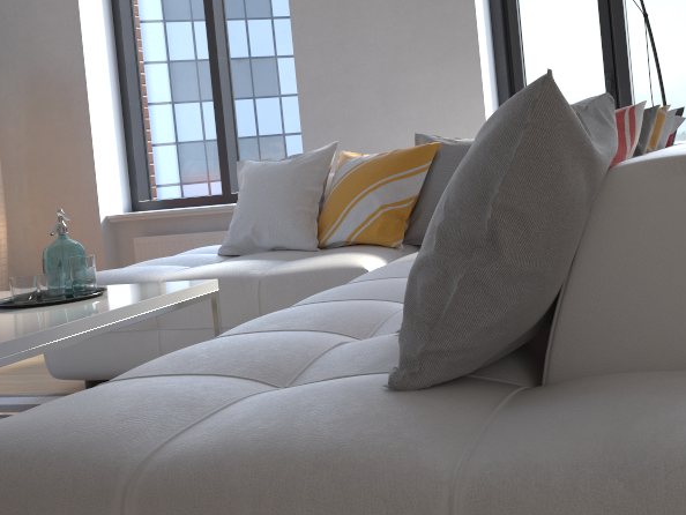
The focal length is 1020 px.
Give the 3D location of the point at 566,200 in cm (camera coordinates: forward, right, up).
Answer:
(140, 31, 8)

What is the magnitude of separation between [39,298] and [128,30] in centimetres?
346

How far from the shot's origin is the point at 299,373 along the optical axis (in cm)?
178

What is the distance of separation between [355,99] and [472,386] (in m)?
3.94

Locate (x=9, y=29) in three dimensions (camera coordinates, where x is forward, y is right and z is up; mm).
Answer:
(5987, -1969, 1347)

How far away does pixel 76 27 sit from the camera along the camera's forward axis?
5826 millimetres

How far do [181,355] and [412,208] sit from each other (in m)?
2.19

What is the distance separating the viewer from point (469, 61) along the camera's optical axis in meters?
5.06

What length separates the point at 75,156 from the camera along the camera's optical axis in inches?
233

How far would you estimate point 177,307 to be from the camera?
2.95m

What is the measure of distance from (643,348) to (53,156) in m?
5.00

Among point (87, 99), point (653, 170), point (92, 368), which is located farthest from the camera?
point (87, 99)

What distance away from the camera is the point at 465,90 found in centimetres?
508

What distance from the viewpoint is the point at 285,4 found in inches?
231

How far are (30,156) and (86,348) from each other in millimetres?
2557

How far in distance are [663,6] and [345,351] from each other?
12.9 feet

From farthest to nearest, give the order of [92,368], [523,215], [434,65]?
[434,65] > [92,368] > [523,215]

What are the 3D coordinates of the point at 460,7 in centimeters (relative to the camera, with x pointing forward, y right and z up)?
(504, 59, 125)

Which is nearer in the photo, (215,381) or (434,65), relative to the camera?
(215,381)

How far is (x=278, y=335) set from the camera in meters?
2.06

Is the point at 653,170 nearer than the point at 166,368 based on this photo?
Yes

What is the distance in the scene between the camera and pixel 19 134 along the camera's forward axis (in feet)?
19.8
